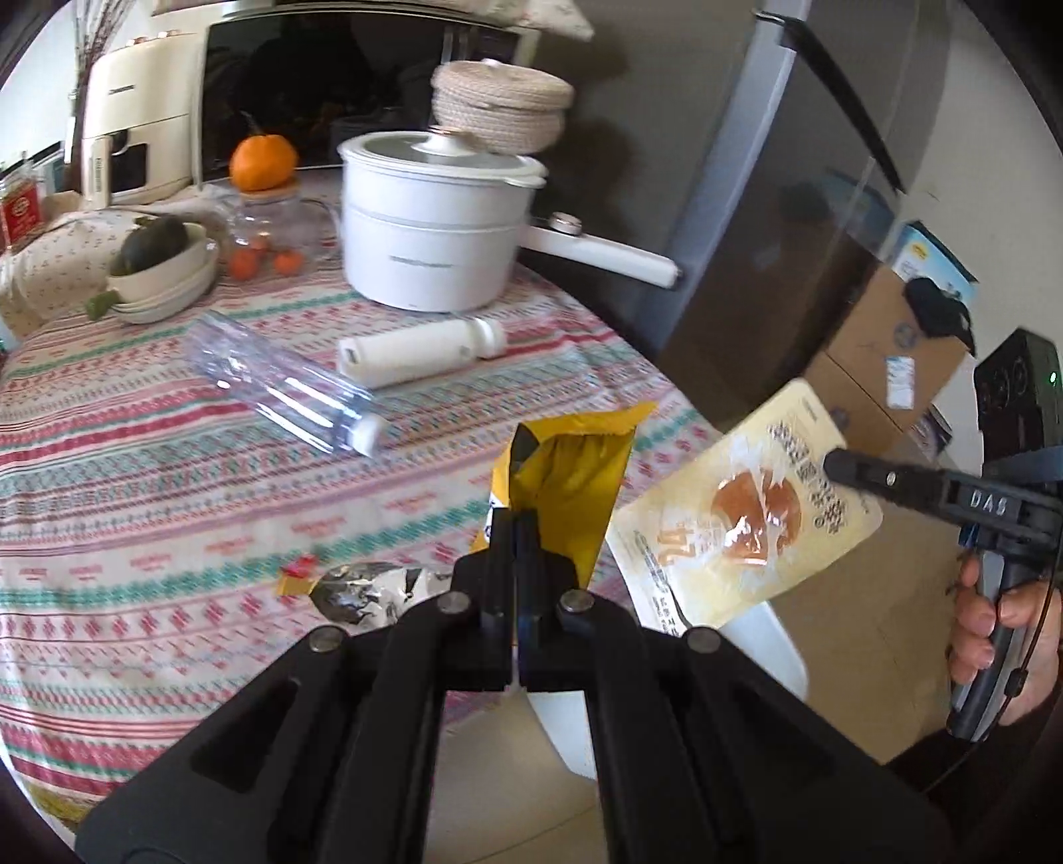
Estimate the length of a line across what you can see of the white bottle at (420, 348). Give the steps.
Physical size: about 4.9 cm
Edge pixels: (416, 325), (426, 377)
Size in the image = sqrt((426 - 416)^2 + (377 - 325)^2) = 53 px
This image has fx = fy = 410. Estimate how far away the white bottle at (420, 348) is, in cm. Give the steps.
Distance = focal length * physical size / size in the image = 410 * 4.9 / 53 = 37.9 cm
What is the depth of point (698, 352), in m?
0.621
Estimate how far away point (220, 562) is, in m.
0.213
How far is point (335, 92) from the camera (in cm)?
36.4
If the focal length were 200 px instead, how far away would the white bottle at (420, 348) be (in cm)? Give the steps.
Distance = focal length * physical size / size in the image = 200 * 4.9 / 53 = 18.5 cm
